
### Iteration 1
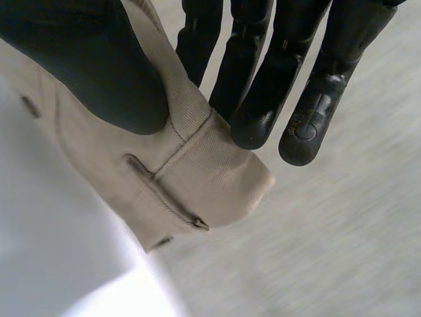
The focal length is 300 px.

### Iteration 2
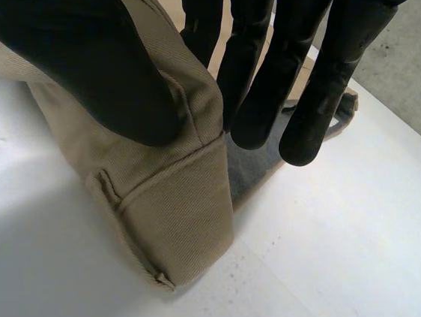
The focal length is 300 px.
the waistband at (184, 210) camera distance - 111mm
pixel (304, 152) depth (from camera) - 116mm
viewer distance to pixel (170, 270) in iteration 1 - 602mm
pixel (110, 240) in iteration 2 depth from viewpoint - 123mm
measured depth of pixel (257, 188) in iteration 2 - 197mm
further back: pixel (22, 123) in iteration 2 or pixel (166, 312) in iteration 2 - pixel (22, 123) in iteration 2
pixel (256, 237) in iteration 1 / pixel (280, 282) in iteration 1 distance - 94mm
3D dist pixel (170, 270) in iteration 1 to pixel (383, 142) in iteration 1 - 484mm
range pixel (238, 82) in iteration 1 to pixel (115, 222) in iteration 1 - 464mm
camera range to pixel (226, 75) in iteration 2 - 135mm
